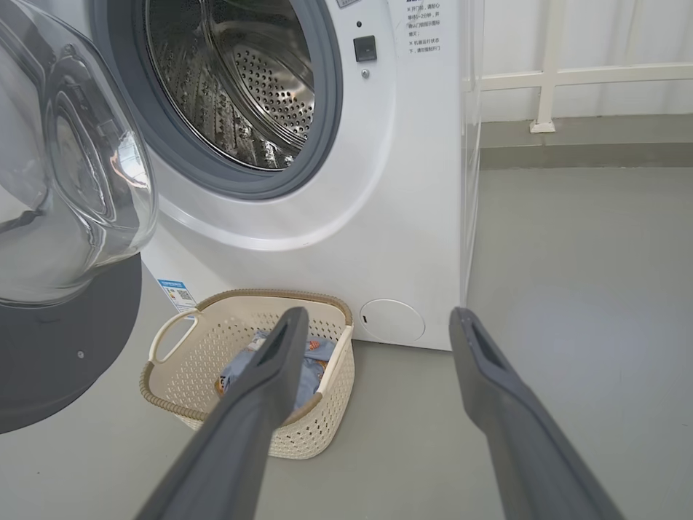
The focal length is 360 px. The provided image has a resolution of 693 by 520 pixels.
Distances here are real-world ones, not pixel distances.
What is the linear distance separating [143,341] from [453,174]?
27.52 inches

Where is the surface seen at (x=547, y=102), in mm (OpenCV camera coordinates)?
(581, -455, 1006)

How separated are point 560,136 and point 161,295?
1148 millimetres

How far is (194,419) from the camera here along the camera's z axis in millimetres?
447

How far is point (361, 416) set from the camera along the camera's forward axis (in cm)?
52.8

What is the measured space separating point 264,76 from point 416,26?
0.435m

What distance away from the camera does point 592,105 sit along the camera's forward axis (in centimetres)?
106.1

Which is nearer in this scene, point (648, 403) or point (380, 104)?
point (380, 104)

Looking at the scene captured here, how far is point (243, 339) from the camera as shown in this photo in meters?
0.647

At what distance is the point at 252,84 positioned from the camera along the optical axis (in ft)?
2.199

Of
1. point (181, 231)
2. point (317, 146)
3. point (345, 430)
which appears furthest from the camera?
point (181, 231)

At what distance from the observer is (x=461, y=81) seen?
0.329 meters

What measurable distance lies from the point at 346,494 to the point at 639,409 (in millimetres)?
398

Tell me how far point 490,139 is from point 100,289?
104.1cm

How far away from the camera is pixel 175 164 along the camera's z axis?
517mm

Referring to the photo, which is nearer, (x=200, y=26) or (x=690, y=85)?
(x=200, y=26)

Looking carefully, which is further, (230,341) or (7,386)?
(230,341)

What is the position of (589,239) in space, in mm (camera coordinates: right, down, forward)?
(513, -43, 734)

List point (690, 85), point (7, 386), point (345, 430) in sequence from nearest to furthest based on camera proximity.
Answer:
1. point (7, 386)
2. point (345, 430)
3. point (690, 85)

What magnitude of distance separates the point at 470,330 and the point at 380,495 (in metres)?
0.442

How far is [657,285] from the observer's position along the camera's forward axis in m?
0.601

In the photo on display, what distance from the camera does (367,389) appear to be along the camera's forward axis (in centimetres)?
56.0

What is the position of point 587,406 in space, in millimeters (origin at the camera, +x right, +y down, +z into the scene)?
(326, 199, 467)
